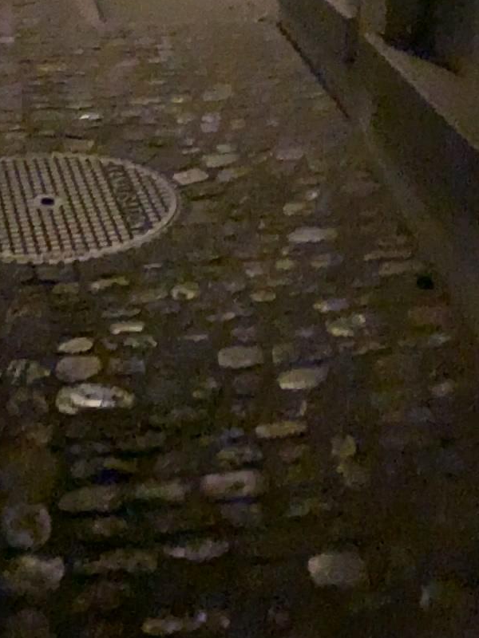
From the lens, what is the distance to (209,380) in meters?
2.47

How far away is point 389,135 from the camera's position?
341 cm

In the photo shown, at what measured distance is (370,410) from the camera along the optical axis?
2.38 metres

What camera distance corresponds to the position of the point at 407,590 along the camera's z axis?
6.33ft

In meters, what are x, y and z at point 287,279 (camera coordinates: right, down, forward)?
(0.11, -0.09, 2.87)

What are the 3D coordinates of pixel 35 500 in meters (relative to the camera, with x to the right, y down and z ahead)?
(-0.34, 0.30, 2.11)

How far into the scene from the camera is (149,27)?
183 inches

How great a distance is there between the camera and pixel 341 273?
2890 mm

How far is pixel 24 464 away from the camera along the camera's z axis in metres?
2.20

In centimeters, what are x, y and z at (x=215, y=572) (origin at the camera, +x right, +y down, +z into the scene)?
(-4, 39, 196)

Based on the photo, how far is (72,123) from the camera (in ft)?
12.4

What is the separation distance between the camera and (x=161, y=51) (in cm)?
440
